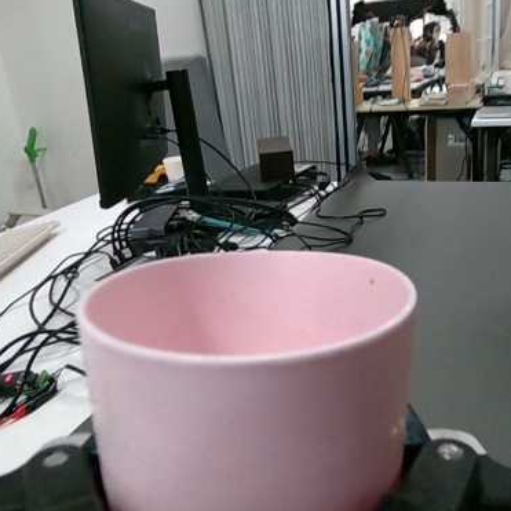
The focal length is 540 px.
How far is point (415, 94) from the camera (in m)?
2.896
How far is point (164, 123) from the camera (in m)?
1.101
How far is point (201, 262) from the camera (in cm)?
12.7
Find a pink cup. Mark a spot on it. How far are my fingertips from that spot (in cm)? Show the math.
Where the fingertips would meet: at (271, 422), depth ≈ 16.4 cm
Pink cup: at (249, 373), depth ≈ 7.7 cm
Forward = object depth − fingertip depth = 7.7 − 16.4 = -8.7 cm
Right of the fingertips ≈ 0.2 cm
Down from the fingertips ≈ -4.0 cm
Total distance = √(forward² + right² + down²) = √((-8.7)² + 0.2² + (-4.0)²) = 9.6 cm
